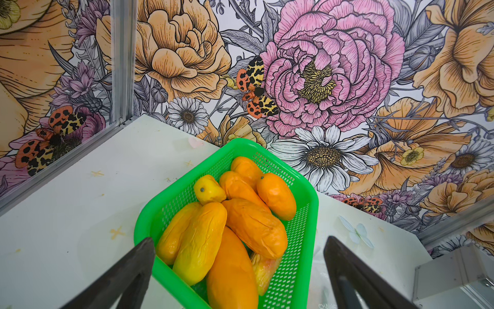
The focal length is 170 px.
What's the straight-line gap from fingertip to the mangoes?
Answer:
Approx. 221 mm.
